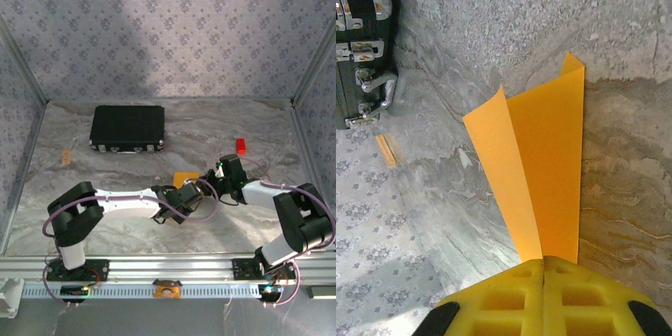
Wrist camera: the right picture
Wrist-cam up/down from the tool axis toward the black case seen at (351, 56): up
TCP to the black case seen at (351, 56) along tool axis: 174 millimeters
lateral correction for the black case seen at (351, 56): 158 millimeters left
